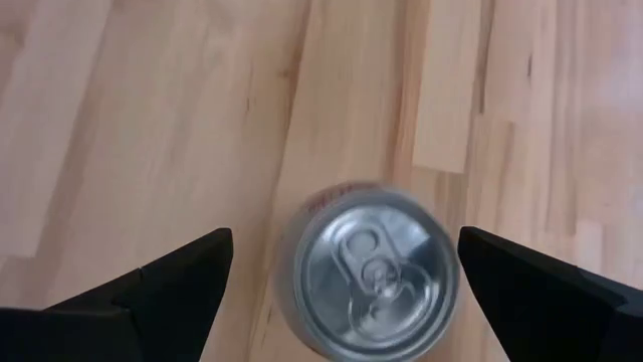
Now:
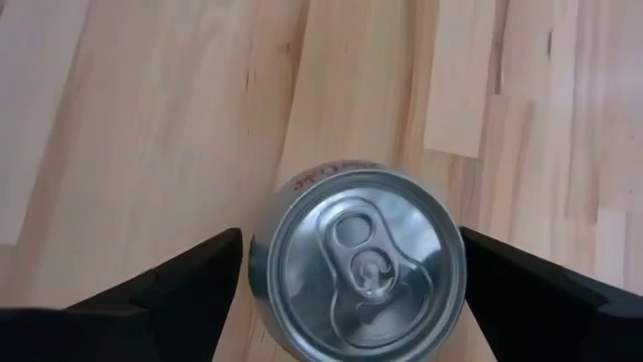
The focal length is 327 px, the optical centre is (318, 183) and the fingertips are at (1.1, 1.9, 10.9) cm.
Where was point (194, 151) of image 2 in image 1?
[199, 167]
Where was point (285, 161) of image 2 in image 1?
[284, 175]
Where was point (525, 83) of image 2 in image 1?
[507, 106]
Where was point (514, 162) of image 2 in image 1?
[498, 177]
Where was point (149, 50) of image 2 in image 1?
[157, 77]
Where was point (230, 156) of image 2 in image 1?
[233, 171]
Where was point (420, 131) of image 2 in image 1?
[409, 148]
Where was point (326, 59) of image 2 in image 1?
[321, 83]
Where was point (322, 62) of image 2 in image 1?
[317, 86]
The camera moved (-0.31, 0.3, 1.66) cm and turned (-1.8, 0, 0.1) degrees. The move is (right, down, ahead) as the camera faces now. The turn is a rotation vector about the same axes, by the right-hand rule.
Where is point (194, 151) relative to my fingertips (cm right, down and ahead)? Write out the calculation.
Same point in image 1: (199, 167)
Lens distortion: small
With the camera's turn undone = (199, 167) rotated by (1.8, 0, -0.1) degrees = (199, 157)
Shift in y = 157 - 151 = 6 px, too small to triangulate
Estimated depth: about 20.3 cm
Right of the camera = (x - centre x) * depth / focal length = (194 - 318) * 20.3 / 327 = -7.7 cm
Down from the camera = (y - centre y) * depth / focal length = (151 - 183) * 20.3 / 327 = -2.0 cm
From the fingertips = (right, down, depth) - fingertips = (-7.7, -2.0, 20.3) - (1.1, 1.9, 10.9) = (-8.8, -3.9, 9.4) cm
Is that point where the fingertips would close? no
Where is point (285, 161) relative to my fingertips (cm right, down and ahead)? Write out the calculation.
Same point in image 1: (284, 175)
Lens distortion: small
With the camera's turn undone = (284, 175) rotated by (1.8, 0, -0.1) degrees = (284, 165)
Shift in y = 165 - 161 = 4 px, too small to triangulate
Estimated depth: about 20.9 cm
Right of the camera = (x - centre x) * depth / focal length = (285 - 318) * 20.9 / 327 = -2.1 cm
Down from the camera = (y - centre y) * depth / focal length = (161 - 183) * 20.9 / 327 = -1.4 cm
From the fingertips = (right, down, depth) - fingertips = (-2.1, -1.4, 20.9) - (1.1, 1.9, 10.9) = (-3.2, -3.3, 10.0) cm
Is that point where the fingertips would close? no
